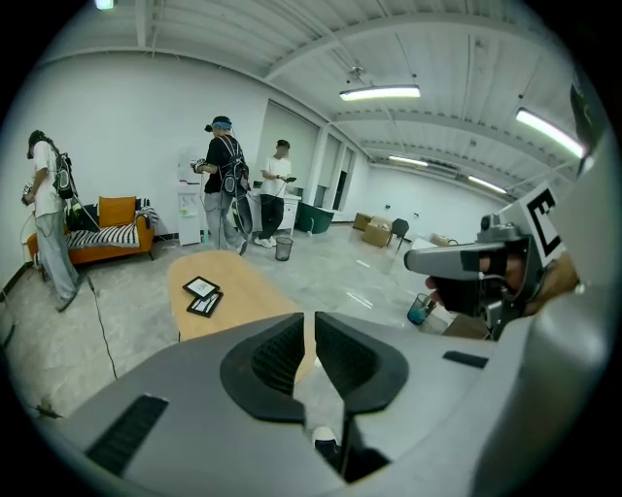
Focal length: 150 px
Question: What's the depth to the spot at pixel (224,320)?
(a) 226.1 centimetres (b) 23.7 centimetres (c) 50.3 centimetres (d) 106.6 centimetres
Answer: c

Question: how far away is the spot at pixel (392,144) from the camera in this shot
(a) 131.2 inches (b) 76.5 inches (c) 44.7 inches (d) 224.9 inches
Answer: a

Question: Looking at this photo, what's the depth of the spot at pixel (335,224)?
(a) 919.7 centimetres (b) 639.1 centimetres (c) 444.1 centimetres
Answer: c

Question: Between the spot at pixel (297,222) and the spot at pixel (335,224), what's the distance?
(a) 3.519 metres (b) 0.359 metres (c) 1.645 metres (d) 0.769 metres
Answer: c

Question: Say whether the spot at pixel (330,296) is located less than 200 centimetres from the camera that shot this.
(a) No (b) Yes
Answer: b

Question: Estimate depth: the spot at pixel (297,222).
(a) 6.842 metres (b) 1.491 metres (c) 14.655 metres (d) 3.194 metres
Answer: d

